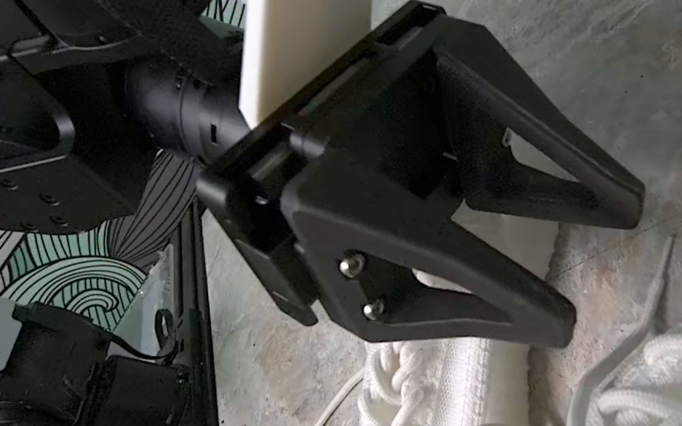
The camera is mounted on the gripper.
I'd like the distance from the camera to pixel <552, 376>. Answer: approximately 21.8 cm
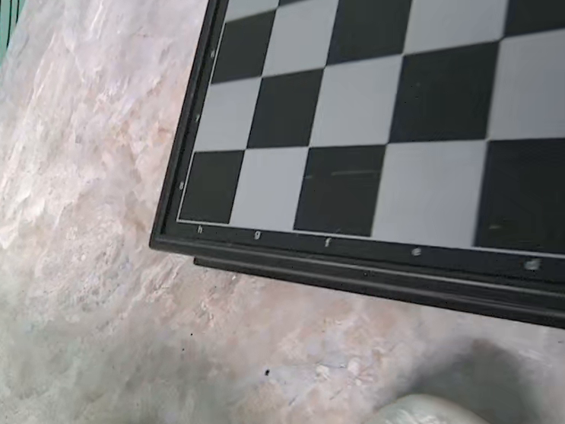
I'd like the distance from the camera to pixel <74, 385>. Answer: approximately 34.6 cm
